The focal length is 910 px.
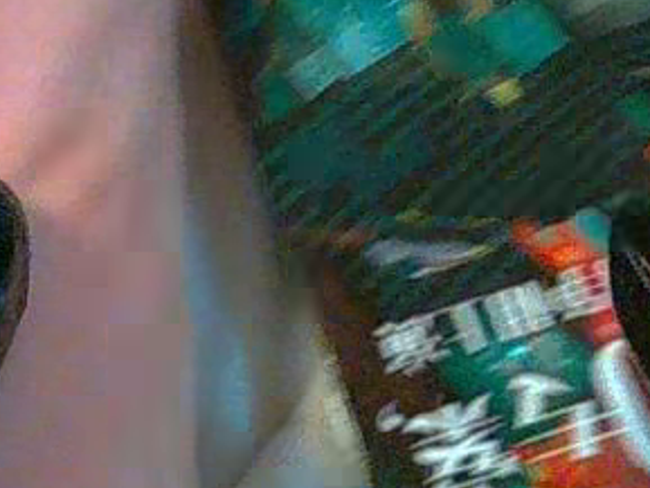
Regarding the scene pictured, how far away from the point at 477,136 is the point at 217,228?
5.4 centimetres

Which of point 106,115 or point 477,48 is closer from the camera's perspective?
point 106,115

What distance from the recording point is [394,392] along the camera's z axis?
0.162 meters

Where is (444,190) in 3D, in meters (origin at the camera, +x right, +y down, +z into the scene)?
(0.022, -0.010, 0.175)

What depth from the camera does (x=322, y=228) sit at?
0.172m

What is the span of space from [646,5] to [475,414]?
3.58 inches

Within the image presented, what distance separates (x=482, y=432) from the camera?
0.522ft

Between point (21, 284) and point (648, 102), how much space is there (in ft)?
0.421

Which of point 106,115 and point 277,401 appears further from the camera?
point 277,401

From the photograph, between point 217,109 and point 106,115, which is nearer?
point 106,115

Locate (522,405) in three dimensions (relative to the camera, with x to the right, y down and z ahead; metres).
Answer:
(0.033, 0.027, 0.160)

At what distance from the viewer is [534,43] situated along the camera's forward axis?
0.611 feet

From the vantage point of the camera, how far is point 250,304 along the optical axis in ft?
0.587

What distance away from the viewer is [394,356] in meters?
0.164

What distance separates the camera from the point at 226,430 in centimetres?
17.4

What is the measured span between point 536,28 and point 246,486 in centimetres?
10.6

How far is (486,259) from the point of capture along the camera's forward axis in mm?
170

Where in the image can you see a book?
[545, 34]
